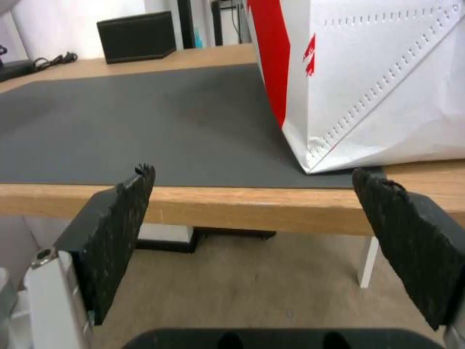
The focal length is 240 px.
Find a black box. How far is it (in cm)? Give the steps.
Location: (144, 37)
Edge pixels: (102, 43), (173, 33)
Size in the image = sqrt((173 - 102)^2 + (43 - 33)^2) = 72 px
Actual size ≈ 22.4 cm
Distance = focal length * actual size / size in the image = 240 * 22.4 / 72 = 74.7 cm
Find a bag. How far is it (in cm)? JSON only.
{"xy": [364, 75], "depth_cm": 19.3}
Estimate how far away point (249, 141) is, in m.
0.287
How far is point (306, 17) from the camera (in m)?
0.185
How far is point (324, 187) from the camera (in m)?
0.216
